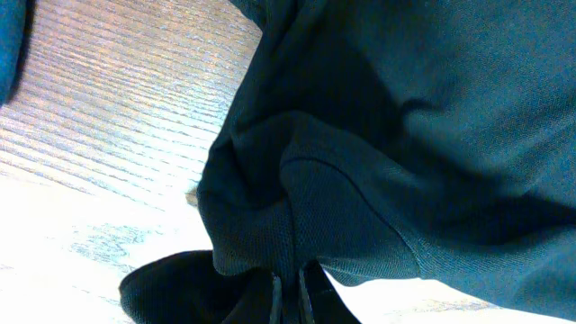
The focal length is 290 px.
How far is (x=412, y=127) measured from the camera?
0.509 ft

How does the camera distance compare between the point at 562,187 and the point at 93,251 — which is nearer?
the point at 562,187

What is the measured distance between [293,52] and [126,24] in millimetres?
91

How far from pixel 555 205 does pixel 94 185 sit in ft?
0.897

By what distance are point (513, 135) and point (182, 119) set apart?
7.17 inches

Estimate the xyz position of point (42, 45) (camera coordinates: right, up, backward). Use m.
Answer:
(-0.133, 0.063, -0.156)

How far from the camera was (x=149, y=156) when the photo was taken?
17.3 cm

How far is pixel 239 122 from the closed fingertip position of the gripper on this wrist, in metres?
0.078

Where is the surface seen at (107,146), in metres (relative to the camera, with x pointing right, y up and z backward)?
(-0.108, 0.010, -0.171)

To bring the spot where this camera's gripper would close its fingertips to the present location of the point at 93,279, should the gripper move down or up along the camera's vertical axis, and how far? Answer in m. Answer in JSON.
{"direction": "down", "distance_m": 0.045}

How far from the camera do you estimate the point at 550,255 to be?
16.3 centimetres

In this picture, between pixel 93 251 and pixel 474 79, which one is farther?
pixel 93 251

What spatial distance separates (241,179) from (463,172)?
0.122 metres

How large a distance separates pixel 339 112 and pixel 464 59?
67 mm

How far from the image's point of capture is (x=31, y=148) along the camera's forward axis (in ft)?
0.558

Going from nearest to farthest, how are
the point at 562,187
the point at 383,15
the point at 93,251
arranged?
the point at 383,15, the point at 562,187, the point at 93,251

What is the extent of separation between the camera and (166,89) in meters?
0.163

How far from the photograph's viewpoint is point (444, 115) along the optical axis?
0.152 metres

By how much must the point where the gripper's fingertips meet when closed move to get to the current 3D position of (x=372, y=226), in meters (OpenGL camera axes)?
(0.040, 0.003, -0.044)

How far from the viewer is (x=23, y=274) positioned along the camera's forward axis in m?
0.193

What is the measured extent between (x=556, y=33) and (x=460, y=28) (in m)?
0.052

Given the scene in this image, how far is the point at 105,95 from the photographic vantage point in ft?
0.536

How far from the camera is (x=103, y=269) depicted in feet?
0.633

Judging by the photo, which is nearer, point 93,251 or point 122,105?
point 122,105

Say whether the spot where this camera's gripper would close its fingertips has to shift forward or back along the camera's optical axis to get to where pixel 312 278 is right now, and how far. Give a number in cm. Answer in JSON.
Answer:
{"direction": "back", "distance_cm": 2.1}

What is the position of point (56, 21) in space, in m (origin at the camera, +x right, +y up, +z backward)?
(-0.123, 0.075, -0.153)

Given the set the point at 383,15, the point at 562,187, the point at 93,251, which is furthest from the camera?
the point at 93,251
